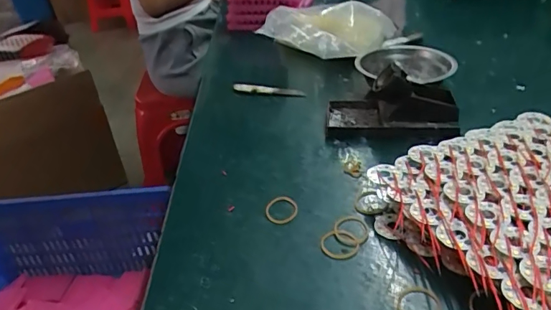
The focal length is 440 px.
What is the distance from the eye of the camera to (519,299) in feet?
0.92

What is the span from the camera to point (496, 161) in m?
0.40

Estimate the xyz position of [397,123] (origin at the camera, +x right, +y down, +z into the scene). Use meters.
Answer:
(0.136, -0.035, 0.495)

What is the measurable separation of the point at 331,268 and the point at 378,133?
199 millimetres

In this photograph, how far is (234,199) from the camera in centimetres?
42.6

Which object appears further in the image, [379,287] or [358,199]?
[358,199]

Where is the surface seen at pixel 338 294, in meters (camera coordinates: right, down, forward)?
(0.048, 0.105, 0.333)

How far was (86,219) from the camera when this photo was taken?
1.12 m

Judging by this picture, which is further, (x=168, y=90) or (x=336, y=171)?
(x=168, y=90)

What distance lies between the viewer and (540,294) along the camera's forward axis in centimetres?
27.7

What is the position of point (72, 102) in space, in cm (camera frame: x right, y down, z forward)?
(-64.7, -16.8, 141.3)

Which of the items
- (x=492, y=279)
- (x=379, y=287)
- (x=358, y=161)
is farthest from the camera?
(x=358, y=161)

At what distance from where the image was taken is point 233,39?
83.3cm

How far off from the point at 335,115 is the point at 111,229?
800mm

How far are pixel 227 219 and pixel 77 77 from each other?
3.872 ft

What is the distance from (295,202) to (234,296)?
0.12 meters

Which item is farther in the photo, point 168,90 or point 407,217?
point 168,90

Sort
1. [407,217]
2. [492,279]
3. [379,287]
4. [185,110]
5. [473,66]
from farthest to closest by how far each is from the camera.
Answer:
[185,110]
[473,66]
[407,217]
[379,287]
[492,279]

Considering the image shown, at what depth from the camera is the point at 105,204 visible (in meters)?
1.12

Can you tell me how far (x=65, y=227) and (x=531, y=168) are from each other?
1068 mm

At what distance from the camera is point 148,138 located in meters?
1.17

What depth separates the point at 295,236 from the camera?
385 mm

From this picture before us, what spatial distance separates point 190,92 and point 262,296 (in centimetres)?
87.6
